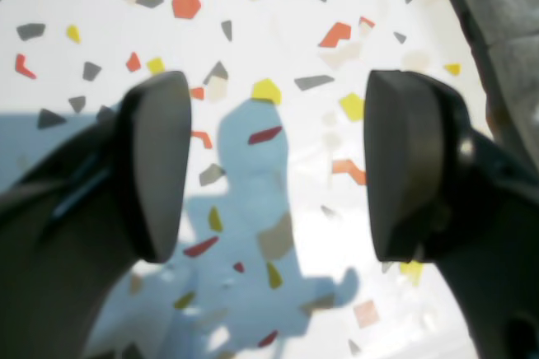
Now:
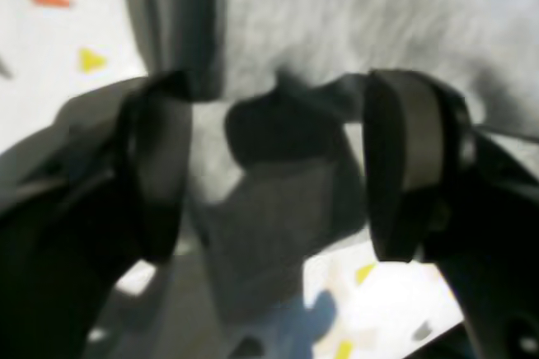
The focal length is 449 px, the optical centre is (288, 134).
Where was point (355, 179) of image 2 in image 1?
out of view
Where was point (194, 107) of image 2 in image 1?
hidden
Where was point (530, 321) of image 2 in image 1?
on the gripper
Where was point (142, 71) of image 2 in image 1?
hidden
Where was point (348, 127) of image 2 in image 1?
out of view
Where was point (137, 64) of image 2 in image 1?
hidden
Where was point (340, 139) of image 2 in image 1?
out of view
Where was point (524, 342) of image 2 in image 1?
on the gripper
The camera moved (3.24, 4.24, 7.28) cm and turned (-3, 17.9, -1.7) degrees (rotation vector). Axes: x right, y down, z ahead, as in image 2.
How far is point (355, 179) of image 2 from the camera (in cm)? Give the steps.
Same point in image 1: out of view, so can't triangulate
Estimated depth ≈ 13.8 cm
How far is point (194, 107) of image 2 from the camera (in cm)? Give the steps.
Same point in image 1: hidden, so can't triangulate
Estimated depth ≈ 12.0 cm
